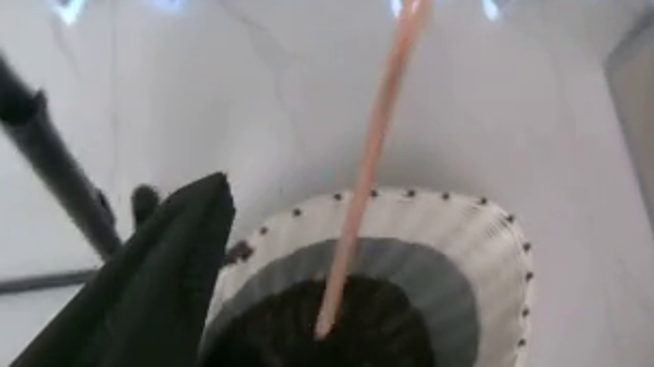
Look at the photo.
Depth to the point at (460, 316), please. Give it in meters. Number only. 0.9
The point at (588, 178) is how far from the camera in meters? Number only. 1.3
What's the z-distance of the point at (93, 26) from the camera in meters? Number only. 1.2
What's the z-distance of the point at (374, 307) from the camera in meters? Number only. 1.0
